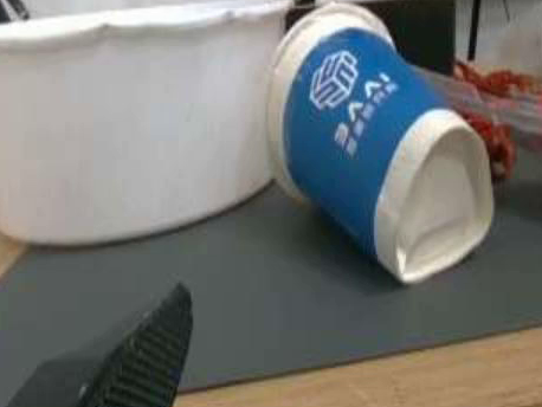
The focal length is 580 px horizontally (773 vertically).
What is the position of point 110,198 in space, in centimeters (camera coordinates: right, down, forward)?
(-8.2, -0.2, 32.5)

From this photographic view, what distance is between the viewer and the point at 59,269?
1.045 feet

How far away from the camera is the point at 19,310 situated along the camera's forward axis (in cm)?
28.1

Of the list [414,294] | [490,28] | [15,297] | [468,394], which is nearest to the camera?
[468,394]

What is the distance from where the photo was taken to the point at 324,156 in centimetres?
26.7

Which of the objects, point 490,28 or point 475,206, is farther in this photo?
point 490,28

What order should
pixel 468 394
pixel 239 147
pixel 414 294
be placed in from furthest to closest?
pixel 239 147, pixel 414 294, pixel 468 394

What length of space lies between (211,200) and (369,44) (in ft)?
0.39

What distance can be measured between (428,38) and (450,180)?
482 millimetres

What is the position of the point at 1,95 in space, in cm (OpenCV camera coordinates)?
(-13.0, -4.0, 31.3)

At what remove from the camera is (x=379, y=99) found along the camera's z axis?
0.819ft

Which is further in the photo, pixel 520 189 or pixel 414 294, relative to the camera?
pixel 520 189

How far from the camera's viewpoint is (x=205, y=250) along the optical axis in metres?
0.31

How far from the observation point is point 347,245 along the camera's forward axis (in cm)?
28.4

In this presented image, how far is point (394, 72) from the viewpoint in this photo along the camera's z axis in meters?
0.26

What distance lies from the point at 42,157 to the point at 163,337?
0.777 ft

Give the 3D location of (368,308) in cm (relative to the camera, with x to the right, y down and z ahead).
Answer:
(4.0, 3.2, 22.9)

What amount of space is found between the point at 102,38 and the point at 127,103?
0.03 metres

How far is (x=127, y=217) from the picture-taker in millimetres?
330

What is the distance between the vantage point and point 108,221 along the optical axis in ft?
1.08

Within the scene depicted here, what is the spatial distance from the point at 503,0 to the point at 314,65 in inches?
109.69

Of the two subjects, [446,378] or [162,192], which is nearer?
[446,378]

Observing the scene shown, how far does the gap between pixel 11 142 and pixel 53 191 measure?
0.03m
